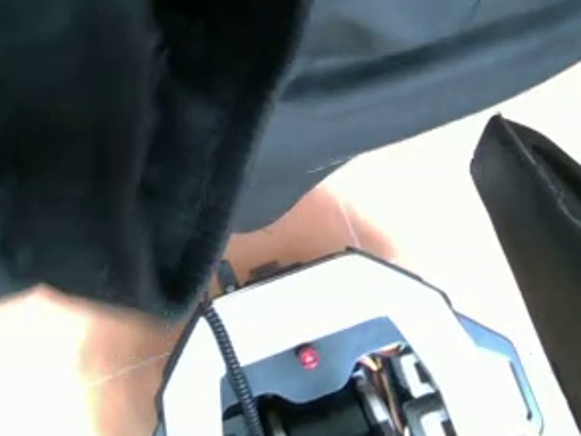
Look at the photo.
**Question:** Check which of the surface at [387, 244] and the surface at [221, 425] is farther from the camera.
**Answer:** The more distant is the surface at [387, 244].

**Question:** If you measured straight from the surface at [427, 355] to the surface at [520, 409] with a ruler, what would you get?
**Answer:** My estimate is 16.7 cm.

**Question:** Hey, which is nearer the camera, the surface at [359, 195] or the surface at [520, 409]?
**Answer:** The surface at [520, 409], by the look of it.

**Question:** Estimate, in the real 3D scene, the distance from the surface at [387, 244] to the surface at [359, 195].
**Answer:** Roughly 10.6 cm.

